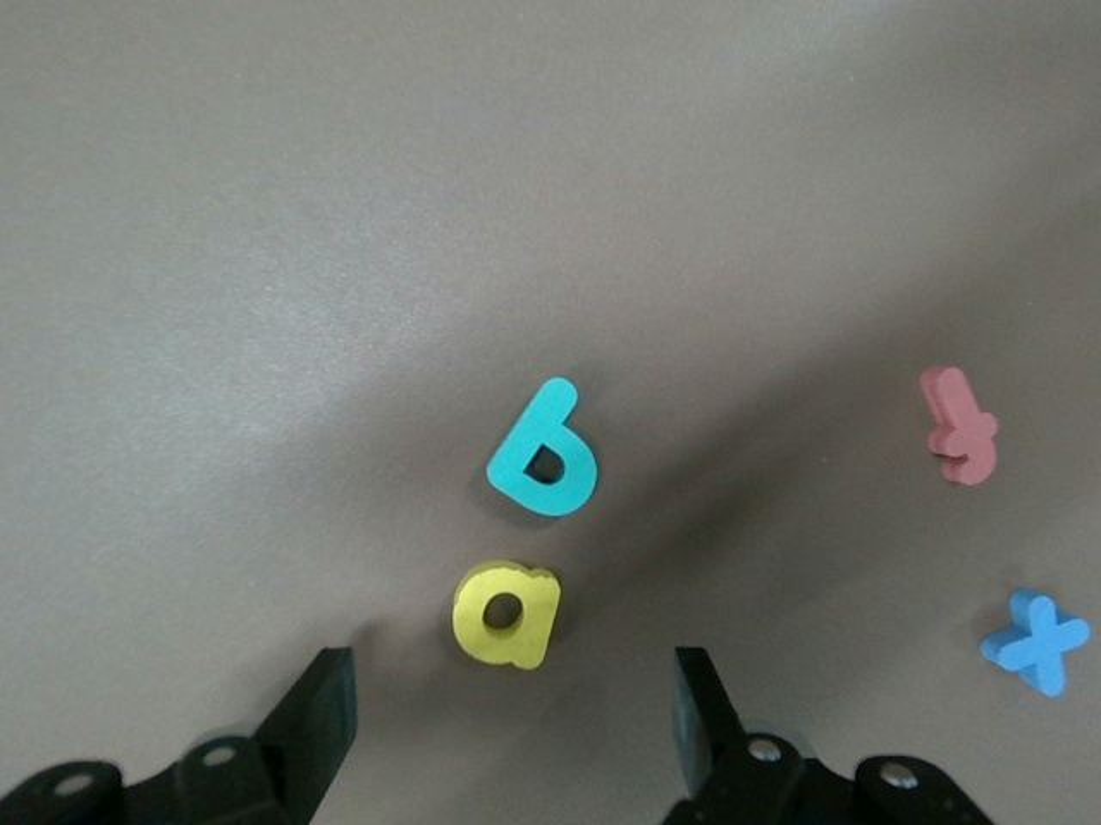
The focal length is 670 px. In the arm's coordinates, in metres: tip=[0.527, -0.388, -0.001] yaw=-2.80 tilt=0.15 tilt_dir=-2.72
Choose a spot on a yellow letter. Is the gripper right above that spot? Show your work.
Yellow letter: pixel (518, 645)
Where the gripper would land: (512, 665)
Error right in the image ≈ 0.002 m
Error up in the image ≈ 0.005 m
Image right, in the arm's axes = (cos(yaw), sin(yaw)) = (cos(-2.80), sin(-2.80)) = (-0.942, -0.335)
Image up, in the arm's axes = (-sin(yaw), cos(yaw)) = (0.335, -0.942)
Move = error right · image right + error up · image up = 0.002 · (-0.942, -0.335) + 0.005 · (0.335, -0.942) = (0.000, -0.005) m
Target = tip + move = (0.527, -0.388) + (0.000, -0.005) = (0.527, -0.393) m
Length of the move = √(0.000² + (-0.005)²) = 0.005 m
Lined up (within 0.02 m)? 0.005 < 0.02, so yes
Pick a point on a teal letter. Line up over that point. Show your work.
Teal letter: pixel (541, 430)
Where the gripper would land: (512, 665)
Error right in the image ≈ 0.008 m
Error up in the image ≈ 0.059 m
Image right, in the arm's axes = (cos(yaw), sin(yaw)) = (cos(-2.80), sin(-2.80)) = (-0.942, -0.335)
Image up, in the arm's axes = (-sin(yaw), cos(yaw)) = (0.335, -0.942)
Move = error right · image right + error up · image up = 0.008 · (-0.942, -0.335) + 0.059 · (0.335, -0.942) = (0.012, -0.058) m
Target = tip + move = (0.527, -0.388) + (0.012, -0.058) = (0.539, -0.446) m
Length of the move = √(0.012² + (-0.058)²) = 0.059 m
Lined up before moving (within 0.02 m)? 0.059 ≥ 0.02, so no
